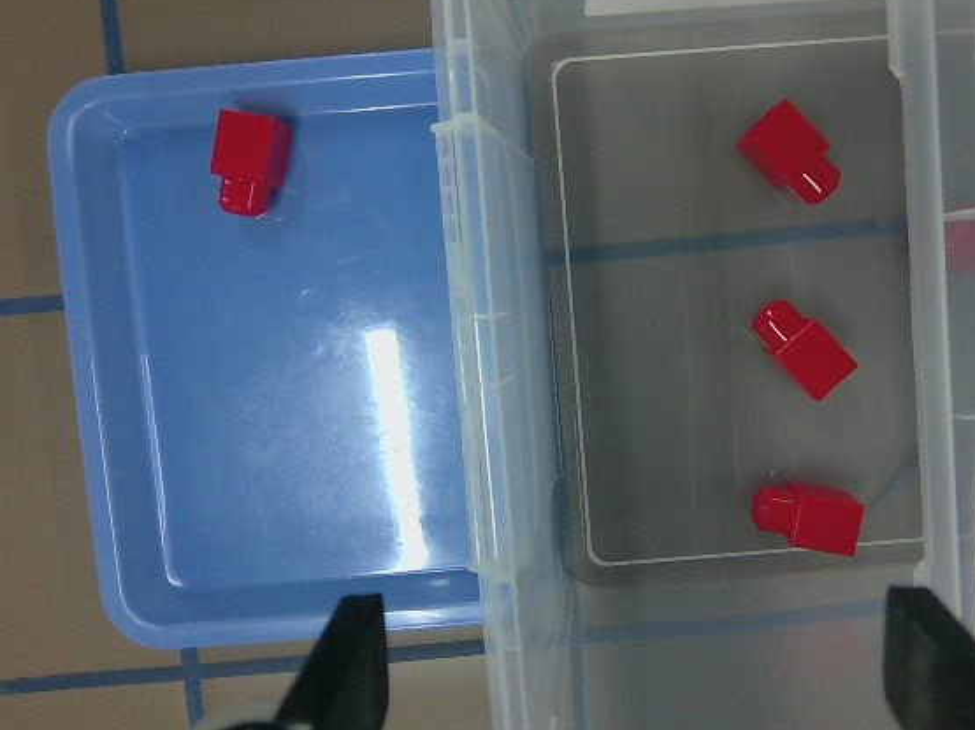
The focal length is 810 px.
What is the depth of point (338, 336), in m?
0.496
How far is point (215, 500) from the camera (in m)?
0.501
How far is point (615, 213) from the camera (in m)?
0.489
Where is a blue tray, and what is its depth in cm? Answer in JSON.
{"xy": [264, 360], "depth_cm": 49.6}
